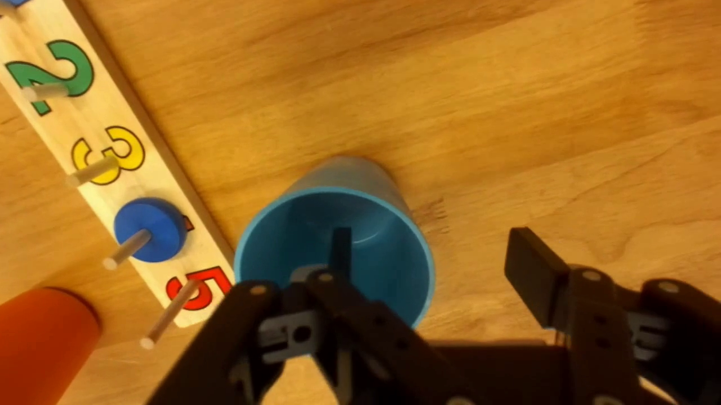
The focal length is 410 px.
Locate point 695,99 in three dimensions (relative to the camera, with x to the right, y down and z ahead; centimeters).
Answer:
(16.5, -5.2, 20.4)

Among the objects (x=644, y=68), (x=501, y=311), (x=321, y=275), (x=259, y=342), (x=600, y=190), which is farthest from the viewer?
(x=501, y=311)

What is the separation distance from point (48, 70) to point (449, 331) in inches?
10.45

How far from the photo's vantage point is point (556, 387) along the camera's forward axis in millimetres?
83

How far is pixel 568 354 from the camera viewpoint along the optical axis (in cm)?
9.0

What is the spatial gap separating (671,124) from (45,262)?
36.8 centimetres

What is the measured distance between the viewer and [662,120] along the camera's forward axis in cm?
20.9

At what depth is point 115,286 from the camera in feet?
0.871

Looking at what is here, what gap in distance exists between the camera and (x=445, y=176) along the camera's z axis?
0.741 feet

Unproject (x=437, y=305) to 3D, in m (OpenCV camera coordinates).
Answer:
(0.047, 0.063, 0.257)

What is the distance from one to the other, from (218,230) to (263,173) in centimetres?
4.7

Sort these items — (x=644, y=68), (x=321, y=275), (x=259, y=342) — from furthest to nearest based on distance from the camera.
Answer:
(x=644, y=68)
(x=321, y=275)
(x=259, y=342)

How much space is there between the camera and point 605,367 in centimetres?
7.8

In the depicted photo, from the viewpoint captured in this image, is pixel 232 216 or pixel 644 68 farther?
pixel 232 216

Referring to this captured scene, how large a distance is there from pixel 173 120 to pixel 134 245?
0.069 m

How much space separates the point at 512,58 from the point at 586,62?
35mm

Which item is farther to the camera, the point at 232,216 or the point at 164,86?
the point at 232,216

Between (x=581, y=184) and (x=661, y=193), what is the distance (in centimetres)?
4.3

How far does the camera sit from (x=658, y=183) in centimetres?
22.1

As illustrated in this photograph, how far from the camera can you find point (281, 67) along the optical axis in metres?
0.209

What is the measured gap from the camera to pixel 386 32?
0.657ft

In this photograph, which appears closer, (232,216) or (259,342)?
(259,342)

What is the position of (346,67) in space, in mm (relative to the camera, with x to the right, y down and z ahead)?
(-8, -69, 207)
